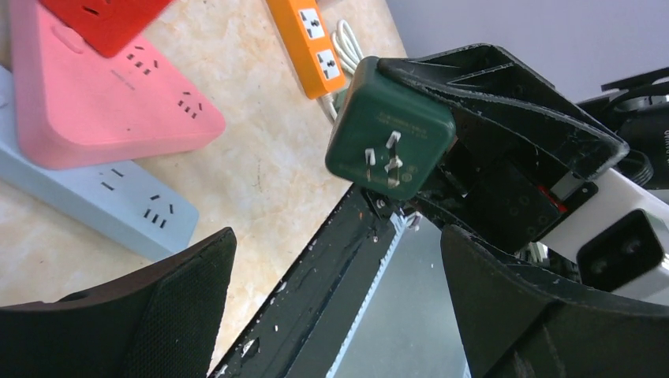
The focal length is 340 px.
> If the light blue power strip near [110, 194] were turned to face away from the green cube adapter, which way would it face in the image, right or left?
left
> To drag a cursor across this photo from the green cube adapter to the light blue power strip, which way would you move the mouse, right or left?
left
